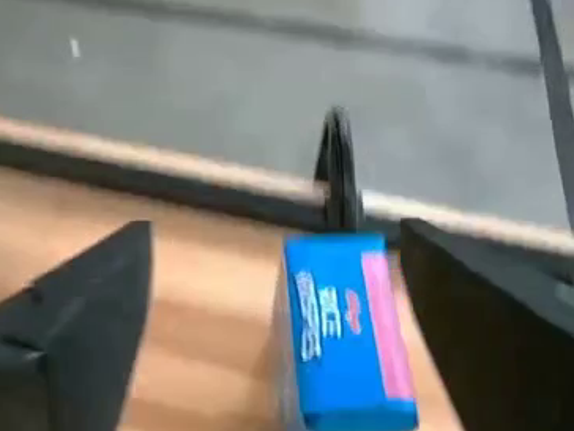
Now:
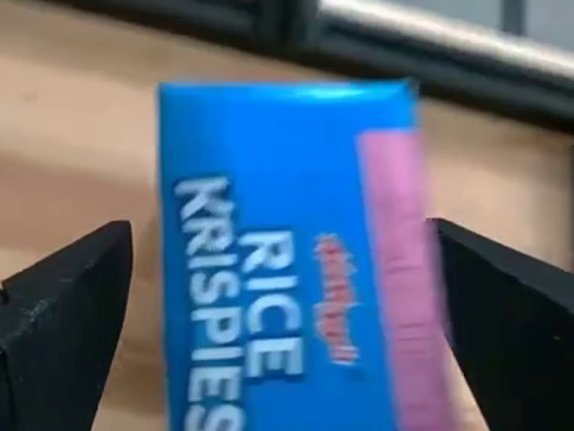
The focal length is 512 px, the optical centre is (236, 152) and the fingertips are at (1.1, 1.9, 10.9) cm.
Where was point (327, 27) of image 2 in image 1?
[365, 218]
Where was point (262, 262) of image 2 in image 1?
[325, 297]
